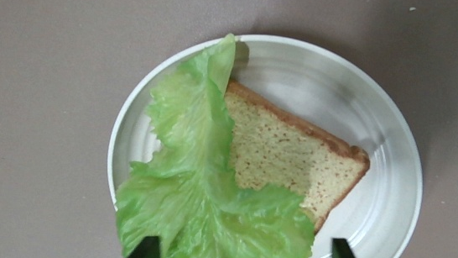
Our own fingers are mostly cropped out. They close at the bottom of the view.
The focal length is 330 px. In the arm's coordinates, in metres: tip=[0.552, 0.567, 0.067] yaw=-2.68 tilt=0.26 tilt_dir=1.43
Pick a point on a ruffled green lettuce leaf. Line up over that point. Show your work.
Ruffled green lettuce leaf: pixel (205, 217)
Where the gripper would land: (260, 209)
Error right in the image: about -0.034 m
Error up in the image: about -0.006 m
Image right, in the arm's axes = (cos(yaw), sin(yaw)) = (cos(-2.68), sin(-2.68)) = (-0.895, -0.445)
Image up, in the arm's axes = (-sin(yaw), cos(yaw)) = (0.445, -0.895)
Move = error right * image right + error up * image up = -0.034 * (-0.895, -0.445) + (-0.006) * (0.445, -0.895) = (0.028, 0.021) m
Target = tip + move = (0.552, 0.567) + (0.028, 0.021) = (0.580, 0.588) m
Length of the move = sqrt(0.028^2 + 0.021^2) = 0.035 m
Lined up before moving (within 0.02 m)? 0.035 >= 0.02, so no
